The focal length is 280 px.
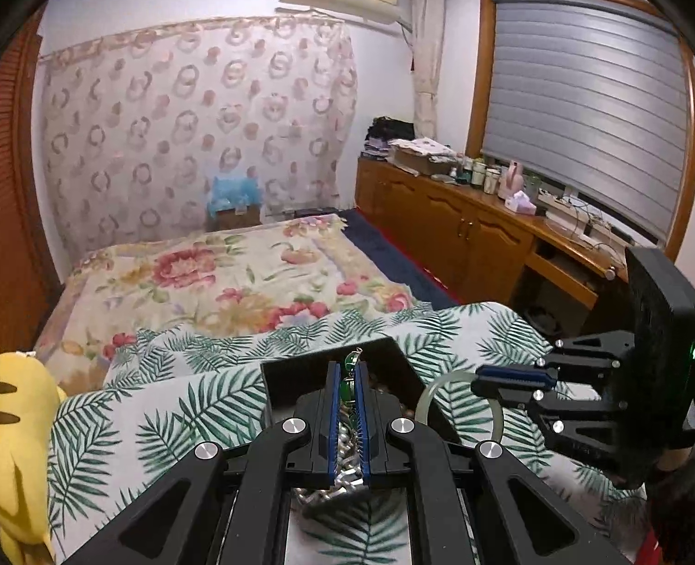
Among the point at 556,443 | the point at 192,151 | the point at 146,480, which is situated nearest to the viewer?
the point at 556,443

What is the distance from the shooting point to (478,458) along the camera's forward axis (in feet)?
0.195

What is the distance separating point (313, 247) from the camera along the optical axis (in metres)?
1.189

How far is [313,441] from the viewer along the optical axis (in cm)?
7.4

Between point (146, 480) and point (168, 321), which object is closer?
point (146, 480)

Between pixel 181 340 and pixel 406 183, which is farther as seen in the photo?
pixel 406 183

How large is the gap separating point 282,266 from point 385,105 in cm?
175.4

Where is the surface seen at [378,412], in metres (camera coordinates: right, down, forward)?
(0.010, 0.043, 0.087)

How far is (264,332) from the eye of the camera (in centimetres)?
72.0

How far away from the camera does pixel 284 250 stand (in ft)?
3.765

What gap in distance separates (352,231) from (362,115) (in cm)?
124.2

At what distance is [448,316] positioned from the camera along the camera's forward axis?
1.291 feet

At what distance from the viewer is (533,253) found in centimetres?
109.8

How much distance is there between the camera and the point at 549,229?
111.4 centimetres

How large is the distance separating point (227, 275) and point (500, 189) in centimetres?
149.8

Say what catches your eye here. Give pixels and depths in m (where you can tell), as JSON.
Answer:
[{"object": "green-beaded necklace", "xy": [349, 363]}, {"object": "floral bedspread", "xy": [219, 280], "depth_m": 0.921}]

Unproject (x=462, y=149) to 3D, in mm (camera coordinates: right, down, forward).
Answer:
(816, -959, 1747)

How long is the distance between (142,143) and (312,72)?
1242mm
